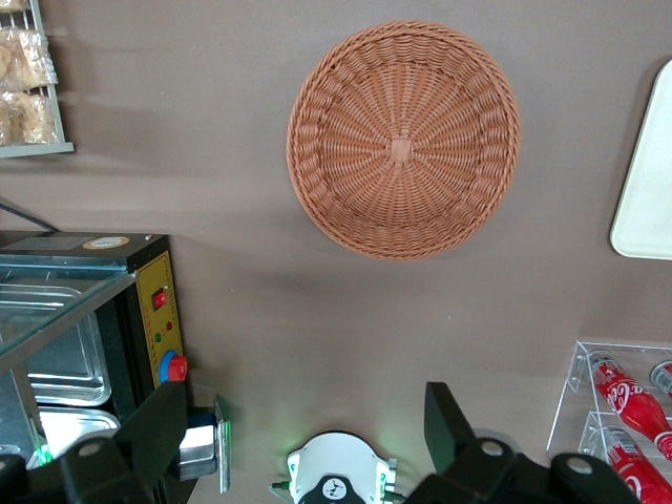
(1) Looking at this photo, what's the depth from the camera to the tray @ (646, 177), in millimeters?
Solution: 550
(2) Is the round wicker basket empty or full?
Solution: Empty
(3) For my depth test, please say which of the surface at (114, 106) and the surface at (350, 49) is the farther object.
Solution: surface at (114, 106)
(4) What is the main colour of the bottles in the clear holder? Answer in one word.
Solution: Red
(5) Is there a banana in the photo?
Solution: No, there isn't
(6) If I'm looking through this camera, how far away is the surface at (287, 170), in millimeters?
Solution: 590
